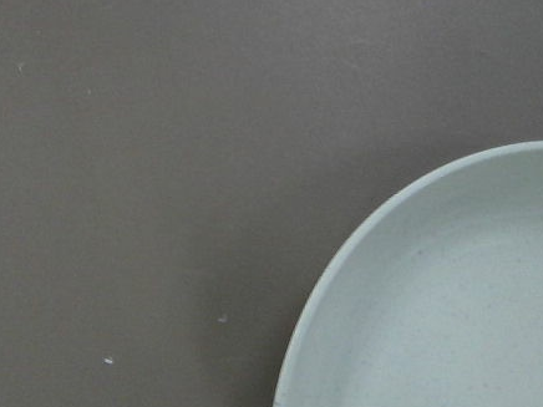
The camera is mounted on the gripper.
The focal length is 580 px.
Q1. Distance of point (355, 86) from the lens? No need to be exact.
A1. Roughly 0.21m.

Q2. Depth of point (30, 219) from the viewer? No need to be exact.
A2. Looks like 0.18m.

Q3. Tell me how far into the scene point (330, 70) sits, measured from the camera. No need to be exact.
A3. About 0.21m from the camera.

Q4. Estimate depth: point (424, 197). No need to be exact.
A4. About 0.18m.

Q5. Checking: how far is point (355, 86) from point (330, 70)? No need to be exact.
A5. It's about 0.01m.

Q6. Need depth of point (473, 341) from the camera. No need to be exact.
A6. Somewhere near 0.20m.

Q7. How far off is point (191, 259) from whoever took this picture? No need to be exact.
A7. 0.19m from the camera.

